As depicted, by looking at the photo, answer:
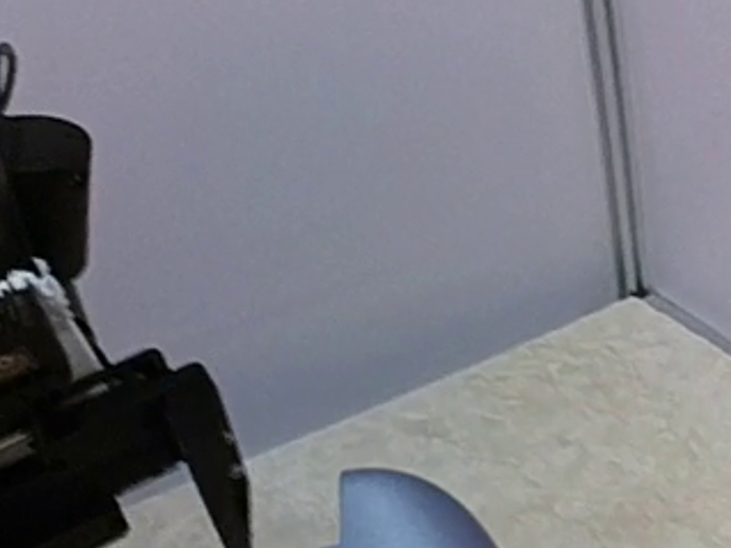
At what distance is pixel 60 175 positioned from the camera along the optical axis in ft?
0.978

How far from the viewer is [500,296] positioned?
33.84 inches

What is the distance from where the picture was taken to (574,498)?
0.599 metres

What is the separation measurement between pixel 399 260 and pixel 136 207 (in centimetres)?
27.3

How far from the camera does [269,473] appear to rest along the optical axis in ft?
2.406

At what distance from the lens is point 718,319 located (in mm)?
761

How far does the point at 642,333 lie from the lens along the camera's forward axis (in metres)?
0.783

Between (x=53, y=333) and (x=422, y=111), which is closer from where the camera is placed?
(x=53, y=333)

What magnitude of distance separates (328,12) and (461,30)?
13.6 cm

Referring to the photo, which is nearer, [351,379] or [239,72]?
[239,72]

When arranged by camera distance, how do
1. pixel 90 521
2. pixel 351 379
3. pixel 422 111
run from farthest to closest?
pixel 351 379 > pixel 422 111 > pixel 90 521

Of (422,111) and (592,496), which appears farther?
(422,111)

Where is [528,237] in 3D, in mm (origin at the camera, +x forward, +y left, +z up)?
(845, -178, 41)

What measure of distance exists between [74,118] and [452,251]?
40.6 centimetres

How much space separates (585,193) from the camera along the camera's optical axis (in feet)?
2.791

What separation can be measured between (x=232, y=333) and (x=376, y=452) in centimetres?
18.6

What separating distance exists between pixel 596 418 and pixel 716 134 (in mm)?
287

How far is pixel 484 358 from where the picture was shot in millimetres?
881

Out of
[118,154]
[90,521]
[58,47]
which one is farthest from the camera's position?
[118,154]

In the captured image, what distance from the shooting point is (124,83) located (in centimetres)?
66.4

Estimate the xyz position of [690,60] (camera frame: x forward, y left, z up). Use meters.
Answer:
(0.664, -0.298, 0.201)

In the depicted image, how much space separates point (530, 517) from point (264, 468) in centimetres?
27.4

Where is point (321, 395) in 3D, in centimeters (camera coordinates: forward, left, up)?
(82.9, 4.7, -12.9)
